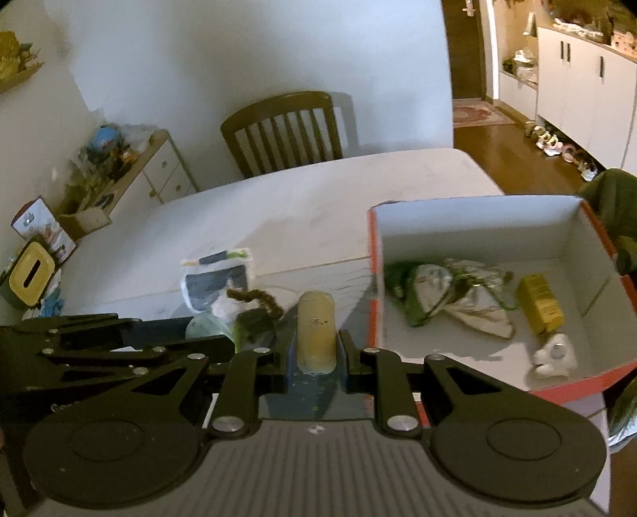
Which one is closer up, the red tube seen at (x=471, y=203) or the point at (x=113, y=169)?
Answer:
no red tube visible
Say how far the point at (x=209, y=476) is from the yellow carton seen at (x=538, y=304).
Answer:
34.5 centimetres
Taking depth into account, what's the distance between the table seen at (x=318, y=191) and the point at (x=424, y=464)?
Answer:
54.8 centimetres
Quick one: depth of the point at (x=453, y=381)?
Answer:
6.9 centimetres
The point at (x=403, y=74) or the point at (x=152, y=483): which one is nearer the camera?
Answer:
the point at (x=152, y=483)
